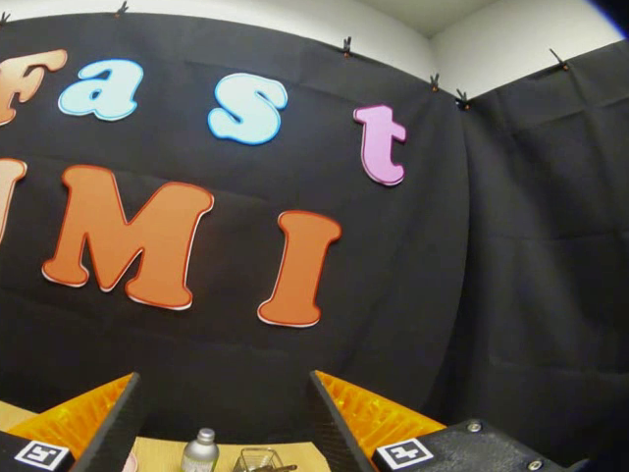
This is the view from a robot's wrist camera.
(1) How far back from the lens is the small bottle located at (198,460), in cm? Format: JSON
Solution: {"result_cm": 36.8}
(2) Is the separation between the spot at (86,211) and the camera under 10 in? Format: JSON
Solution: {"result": false}
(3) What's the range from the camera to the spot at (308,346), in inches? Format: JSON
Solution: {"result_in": 30.0}
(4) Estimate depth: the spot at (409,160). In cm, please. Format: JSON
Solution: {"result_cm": 102.2}
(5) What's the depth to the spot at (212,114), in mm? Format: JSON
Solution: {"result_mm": 781}
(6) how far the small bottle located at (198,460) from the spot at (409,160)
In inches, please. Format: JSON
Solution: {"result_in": 42.1}
